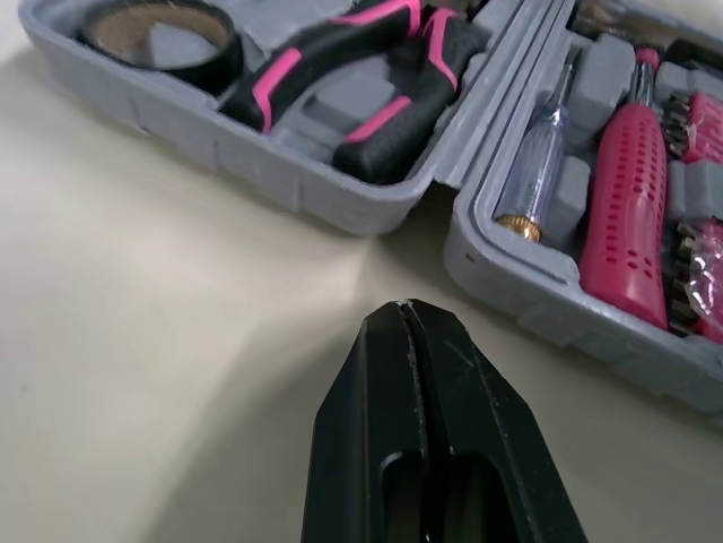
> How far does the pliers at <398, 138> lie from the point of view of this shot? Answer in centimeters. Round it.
~12 cm
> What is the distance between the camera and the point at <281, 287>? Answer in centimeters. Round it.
~11 cm
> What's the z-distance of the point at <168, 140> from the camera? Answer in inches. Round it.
~5 in
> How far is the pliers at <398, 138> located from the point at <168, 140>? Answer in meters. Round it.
~0.06 m
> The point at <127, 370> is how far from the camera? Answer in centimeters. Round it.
~9 cm
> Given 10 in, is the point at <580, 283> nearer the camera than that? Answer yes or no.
yes
